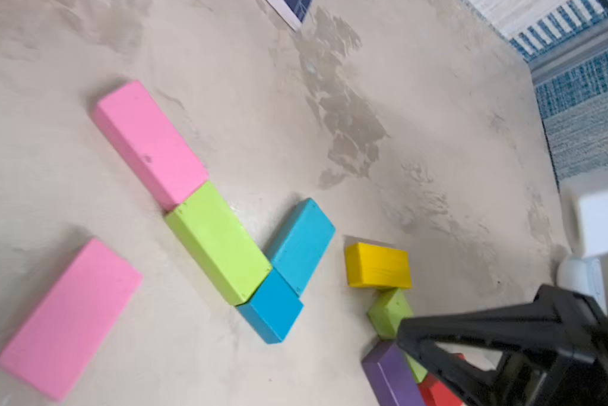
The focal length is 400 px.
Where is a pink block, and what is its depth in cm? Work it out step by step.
Position in the image: (48, 354)
Edge pixels: (43, 299), (102, 341)
Size in the image = √((102 − 43)² + (341 − 299)²) = 72 px
Physical size ≈ 2.8 cm
Depth = focal length × physical size ÷ size in the image = 400 × 2.8 ÷ 72 = 15.6 cm
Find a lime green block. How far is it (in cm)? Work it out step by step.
Position in the image: (202, 220)
Edge pixels: (186, 200), (255, 289)
Size in the image = √((255 − 186)² + (289 − 200)²) = 113 px
Physical size ≈ 5.8 cm
Depth = focal length × physical size ÷ size in the image = 400 × 5.8 ÷ 113 = 20.5 cm
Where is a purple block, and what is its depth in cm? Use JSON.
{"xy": [388, 371], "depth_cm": 26.7}
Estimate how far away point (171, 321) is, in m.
0.199
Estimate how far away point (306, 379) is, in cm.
24.1
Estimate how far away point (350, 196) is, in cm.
30.6
